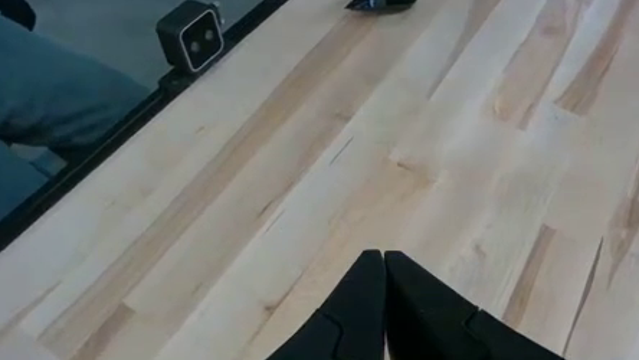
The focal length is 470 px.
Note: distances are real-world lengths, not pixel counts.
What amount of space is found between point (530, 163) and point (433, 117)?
9.0 centimetres

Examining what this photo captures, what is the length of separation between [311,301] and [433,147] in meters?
0.17

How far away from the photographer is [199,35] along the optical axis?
40.9 centimetres

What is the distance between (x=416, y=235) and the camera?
0.34 metres

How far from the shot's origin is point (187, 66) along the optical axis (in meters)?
0.42

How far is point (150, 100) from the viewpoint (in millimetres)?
415

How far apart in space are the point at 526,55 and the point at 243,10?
0.944ft

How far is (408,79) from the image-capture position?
435mm

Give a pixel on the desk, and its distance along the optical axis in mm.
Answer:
(495, 156), 385 mm

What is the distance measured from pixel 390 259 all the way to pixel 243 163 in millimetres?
290

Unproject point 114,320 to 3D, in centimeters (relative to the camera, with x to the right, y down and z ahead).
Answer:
(-13.2, 9.1, 30.6)

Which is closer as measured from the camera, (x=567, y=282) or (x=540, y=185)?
(x=567, y=282)

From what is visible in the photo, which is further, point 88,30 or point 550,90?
point 88,30

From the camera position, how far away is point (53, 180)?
0.37 metres

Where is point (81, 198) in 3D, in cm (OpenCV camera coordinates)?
(-17.7, 1.4, 36.0)

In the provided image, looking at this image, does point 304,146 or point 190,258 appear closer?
point 190,258

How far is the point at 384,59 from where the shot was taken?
0.45 m

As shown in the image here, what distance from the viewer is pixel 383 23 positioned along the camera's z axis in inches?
18.95
